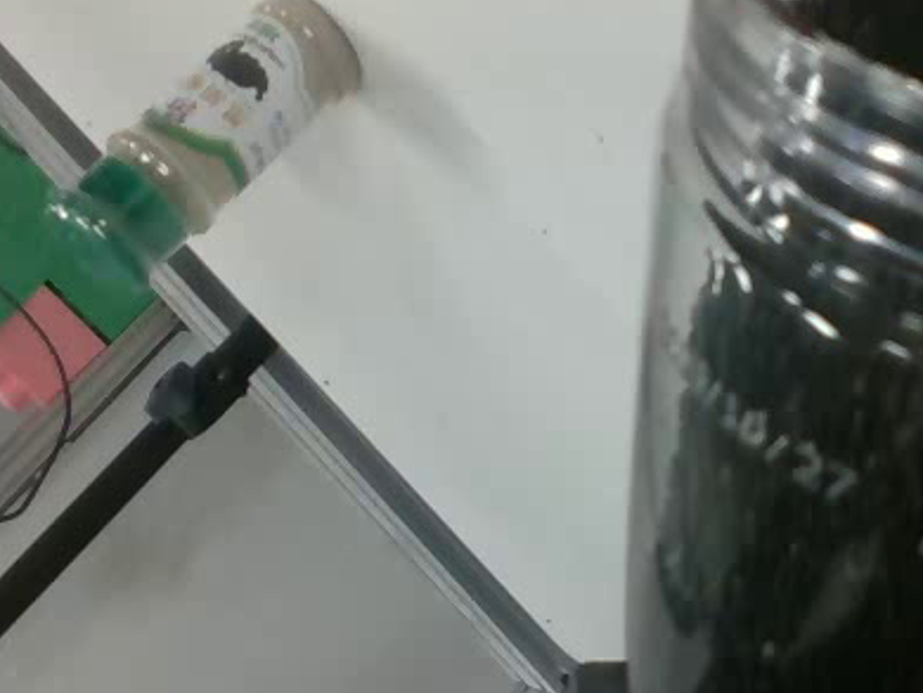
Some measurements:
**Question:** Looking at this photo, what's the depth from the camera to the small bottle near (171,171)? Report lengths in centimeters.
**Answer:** That's 42.8 cm.

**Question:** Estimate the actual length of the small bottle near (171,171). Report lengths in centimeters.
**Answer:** I'd say 10.7 cm.

